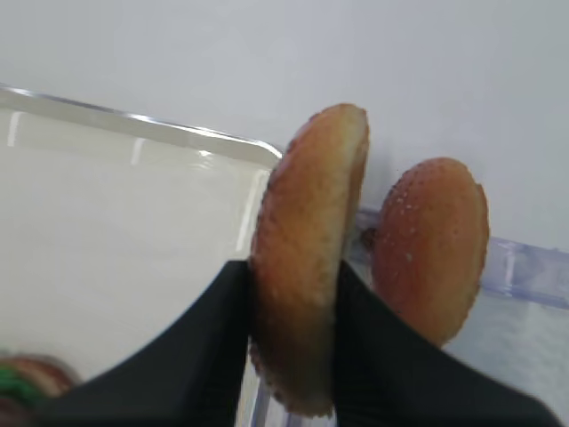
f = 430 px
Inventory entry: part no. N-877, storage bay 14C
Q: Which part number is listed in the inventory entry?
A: N-877
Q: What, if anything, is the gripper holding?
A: The gripper is holding a long, golden-brown item that looks like bread.
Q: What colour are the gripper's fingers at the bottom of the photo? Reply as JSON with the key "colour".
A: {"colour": "black"}
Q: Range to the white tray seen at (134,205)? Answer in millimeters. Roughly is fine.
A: 282
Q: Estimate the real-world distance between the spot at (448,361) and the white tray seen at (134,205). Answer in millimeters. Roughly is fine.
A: 246
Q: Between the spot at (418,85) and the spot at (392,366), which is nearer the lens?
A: spot at (392,366)
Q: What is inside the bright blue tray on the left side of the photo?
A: The tray is cream, not blue.
